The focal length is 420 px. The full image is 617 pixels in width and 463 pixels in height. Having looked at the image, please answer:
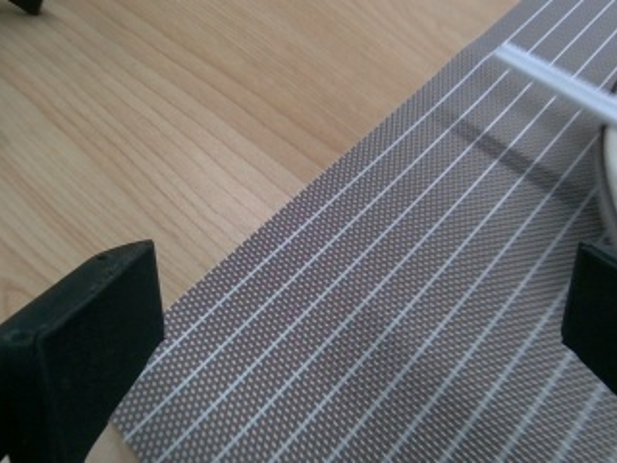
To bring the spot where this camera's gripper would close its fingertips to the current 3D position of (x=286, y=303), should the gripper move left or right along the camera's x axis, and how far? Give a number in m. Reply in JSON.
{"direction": "left", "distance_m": 0.021}

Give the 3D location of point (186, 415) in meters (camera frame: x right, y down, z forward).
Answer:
(-0.040, 0.060, 0.138)

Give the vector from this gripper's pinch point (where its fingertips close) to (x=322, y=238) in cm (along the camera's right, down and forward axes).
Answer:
(-0.7, -0.4, 5.4)

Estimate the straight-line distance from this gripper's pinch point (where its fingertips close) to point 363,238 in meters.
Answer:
0.054

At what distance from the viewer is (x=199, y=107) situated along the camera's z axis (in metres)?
0.202

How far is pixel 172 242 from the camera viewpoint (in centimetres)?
16.9

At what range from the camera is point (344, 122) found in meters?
0.193

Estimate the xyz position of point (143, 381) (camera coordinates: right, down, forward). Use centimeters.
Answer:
(-5.6, 5.1, 14.4)

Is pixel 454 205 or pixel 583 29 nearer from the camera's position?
pixel 454 205

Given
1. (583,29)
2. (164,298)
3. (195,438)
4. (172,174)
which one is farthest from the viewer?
(583,29)

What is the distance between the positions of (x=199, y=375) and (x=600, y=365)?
116 millimetres

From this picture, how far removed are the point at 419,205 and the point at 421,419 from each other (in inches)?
3.19

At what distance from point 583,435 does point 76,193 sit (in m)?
0.210

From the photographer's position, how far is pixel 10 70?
22.0cm

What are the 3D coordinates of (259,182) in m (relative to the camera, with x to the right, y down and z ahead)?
(-0.021, -0.021, 0.180)

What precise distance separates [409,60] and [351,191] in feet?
0.279

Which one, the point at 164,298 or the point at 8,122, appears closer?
the point at 164,298

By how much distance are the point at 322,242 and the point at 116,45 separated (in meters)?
0.161

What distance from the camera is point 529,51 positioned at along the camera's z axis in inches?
8.25

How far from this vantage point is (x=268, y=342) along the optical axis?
14.8cm

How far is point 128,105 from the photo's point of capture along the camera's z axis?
8.07 inches

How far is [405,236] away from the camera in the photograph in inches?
6.48

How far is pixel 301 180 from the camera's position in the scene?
180 millimetres

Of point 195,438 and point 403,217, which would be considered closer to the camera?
point 195,438

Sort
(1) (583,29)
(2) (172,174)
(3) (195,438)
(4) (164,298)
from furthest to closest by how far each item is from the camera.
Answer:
(1) (583,29)
(2) (172,174)
(4) (164,298)
(3) (195,438)

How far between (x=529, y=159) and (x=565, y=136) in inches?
0.91

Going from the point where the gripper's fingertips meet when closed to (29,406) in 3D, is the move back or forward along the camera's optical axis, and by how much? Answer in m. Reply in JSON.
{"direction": "back", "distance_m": 0.053}
